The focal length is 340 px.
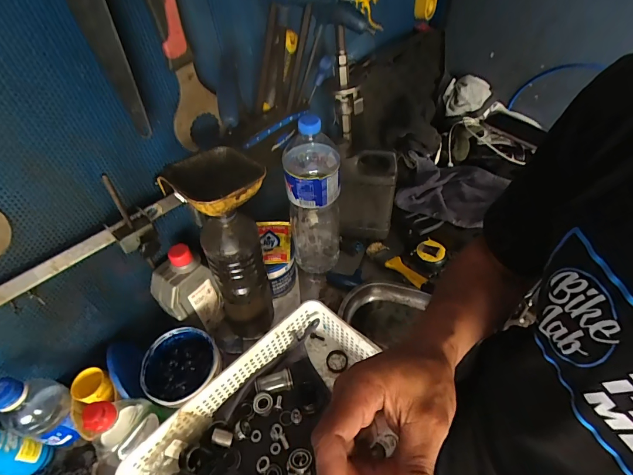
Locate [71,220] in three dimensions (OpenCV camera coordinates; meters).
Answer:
(-0.283, -0.019, 0.393)

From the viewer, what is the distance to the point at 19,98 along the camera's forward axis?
0.31 meters

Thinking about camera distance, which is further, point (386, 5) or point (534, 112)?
point (534, 112)

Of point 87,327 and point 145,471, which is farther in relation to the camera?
point 87,327

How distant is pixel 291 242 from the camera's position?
0.60m

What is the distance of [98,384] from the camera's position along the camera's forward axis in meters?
0.46

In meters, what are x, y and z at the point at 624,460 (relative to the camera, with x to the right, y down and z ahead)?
(0.178, 0.129, 0.197)

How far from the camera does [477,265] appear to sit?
1.253 feet

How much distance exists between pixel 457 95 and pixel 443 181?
237mm

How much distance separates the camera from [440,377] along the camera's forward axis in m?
0.24

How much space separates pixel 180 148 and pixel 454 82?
64.4 centimetres

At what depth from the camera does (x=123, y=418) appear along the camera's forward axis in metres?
0.42

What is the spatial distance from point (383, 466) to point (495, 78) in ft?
2.71

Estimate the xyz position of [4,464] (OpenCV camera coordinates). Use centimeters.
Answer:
(-37.4, 27.1, 40.7)

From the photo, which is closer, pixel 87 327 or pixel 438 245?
pixel 87 327

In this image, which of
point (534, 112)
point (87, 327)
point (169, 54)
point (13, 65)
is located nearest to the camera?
point (13, 65)

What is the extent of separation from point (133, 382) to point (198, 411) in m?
0.13

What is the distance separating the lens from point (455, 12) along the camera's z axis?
2.445ft

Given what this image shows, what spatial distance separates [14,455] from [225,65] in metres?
0.60

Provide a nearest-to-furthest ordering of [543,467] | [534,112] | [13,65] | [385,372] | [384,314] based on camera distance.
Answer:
1. [385,372]
2. [543,467]
3. [13,65]
4. [384,314]
5. [534,112]

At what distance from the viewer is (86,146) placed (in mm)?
377

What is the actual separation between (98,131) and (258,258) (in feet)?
0.78

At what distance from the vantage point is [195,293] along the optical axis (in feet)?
1.67
